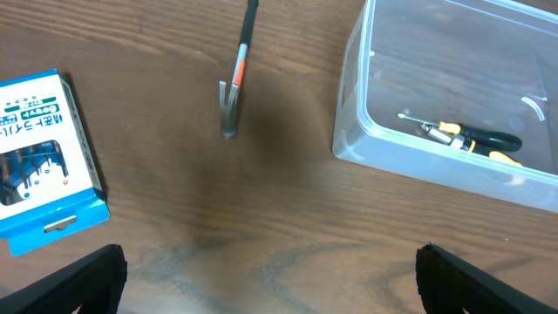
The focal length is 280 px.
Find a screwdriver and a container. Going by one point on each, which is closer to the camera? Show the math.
Screwdriver: at (504, 142), depth ≈ 32.4 cm
Container: at (452, 60), depth ≈ 37.4 cm
Comparison: 32.4 < 37.4
Closer: screwdriver
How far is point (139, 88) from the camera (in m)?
0.290
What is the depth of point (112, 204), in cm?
25.2
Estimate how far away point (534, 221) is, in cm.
31.9
